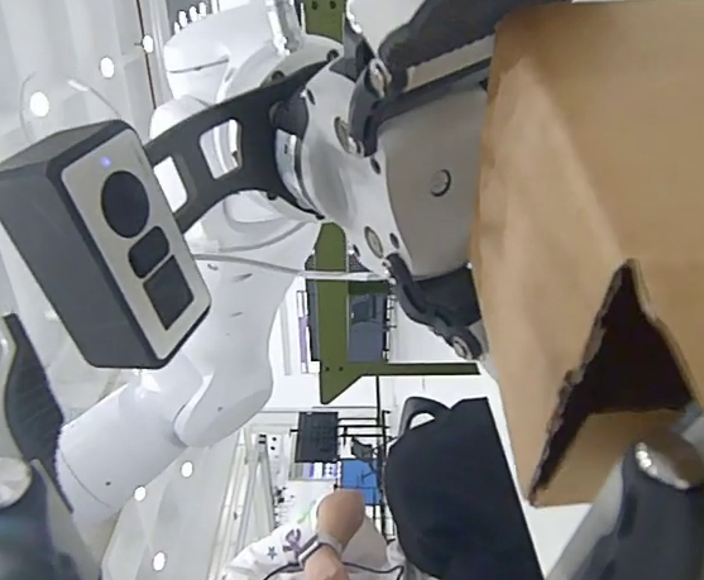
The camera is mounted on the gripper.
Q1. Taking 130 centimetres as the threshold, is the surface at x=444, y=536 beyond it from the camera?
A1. no

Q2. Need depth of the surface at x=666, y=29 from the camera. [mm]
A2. Its depth is about 110 millimetres.

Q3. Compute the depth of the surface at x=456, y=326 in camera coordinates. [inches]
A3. Approximately 7.3 inches.

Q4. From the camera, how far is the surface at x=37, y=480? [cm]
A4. Approximately 8.0 centimetres.

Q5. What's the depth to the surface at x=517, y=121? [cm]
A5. Roughly 10.9 centimetres.

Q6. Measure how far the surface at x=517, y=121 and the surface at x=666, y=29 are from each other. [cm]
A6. approx 3.5 centimetres

